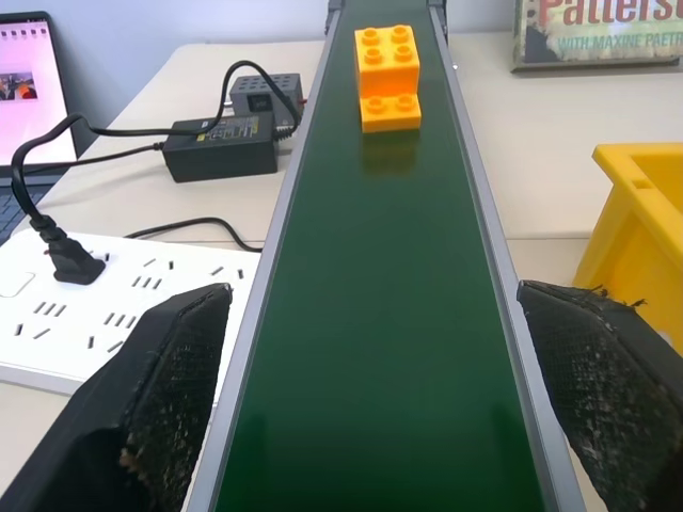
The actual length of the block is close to 2.4 inches.
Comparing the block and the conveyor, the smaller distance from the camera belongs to the conveyor.
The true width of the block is 1.3 inches.
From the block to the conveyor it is 5.9 inches.
